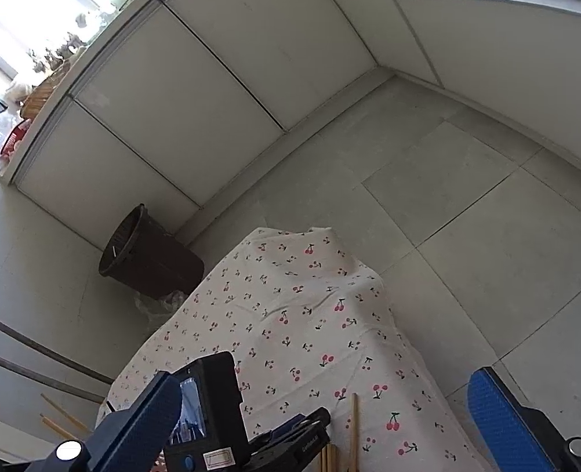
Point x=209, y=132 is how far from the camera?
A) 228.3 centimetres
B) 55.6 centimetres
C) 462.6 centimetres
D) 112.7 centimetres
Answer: D
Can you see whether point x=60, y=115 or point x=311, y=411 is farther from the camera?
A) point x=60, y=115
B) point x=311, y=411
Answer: A
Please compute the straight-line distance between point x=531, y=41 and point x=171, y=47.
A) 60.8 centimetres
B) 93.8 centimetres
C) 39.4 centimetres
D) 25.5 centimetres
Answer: B
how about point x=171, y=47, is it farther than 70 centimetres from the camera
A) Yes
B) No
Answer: A
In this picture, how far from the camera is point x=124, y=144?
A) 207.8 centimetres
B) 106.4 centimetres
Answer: B
